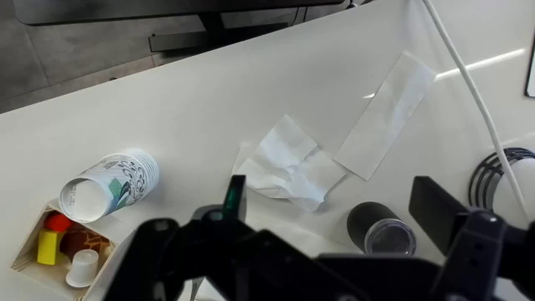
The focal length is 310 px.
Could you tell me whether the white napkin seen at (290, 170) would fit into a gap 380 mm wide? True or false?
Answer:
True
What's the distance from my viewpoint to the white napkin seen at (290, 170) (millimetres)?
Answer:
572 mm
